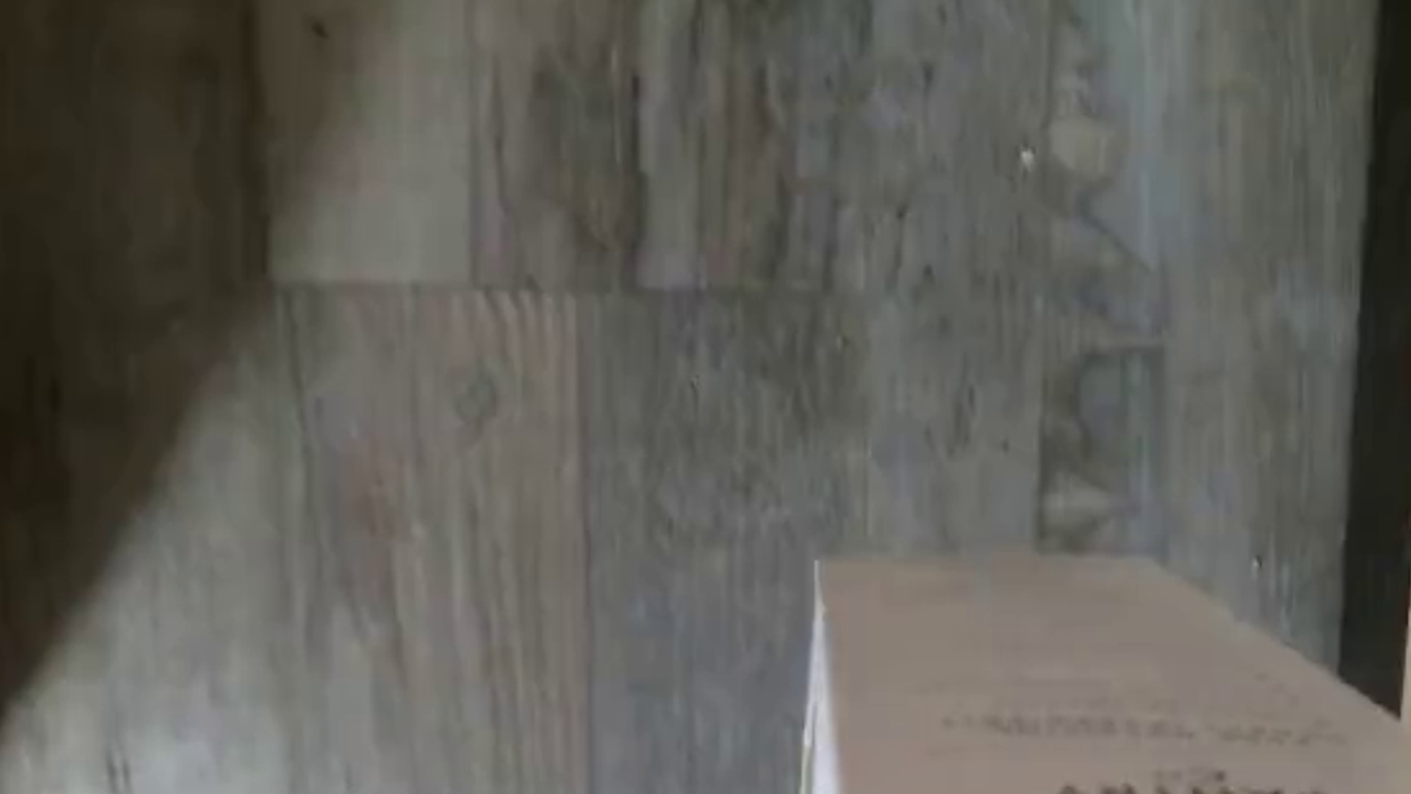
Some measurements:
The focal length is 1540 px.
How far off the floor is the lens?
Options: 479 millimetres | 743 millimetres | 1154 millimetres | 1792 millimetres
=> 479 millimetres
